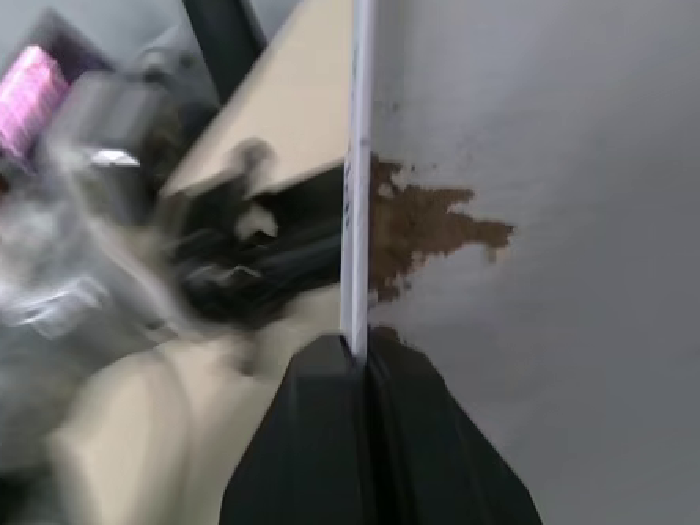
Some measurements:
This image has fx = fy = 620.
**From where the camera stands, is the spot at x=401, y=216 or the spot at x=372, y=387 closer?**
Closer: the spot at x=372, y=387

**From where the camera stands, is the lid seen at x=556, y=238 or the spot at x=362, y=400 closer?**
Closer: the spot at x=362, y=400

**From where the camera stands, is the spot at x=334, y=359 or the spot at x=453, y=107 closer?**
Closer: the spot at x=334, y=359

**What depth would a depth sensor at the camera report for the spot at x=463, y=299 (millimeters)?**
Depth: 114 mm.

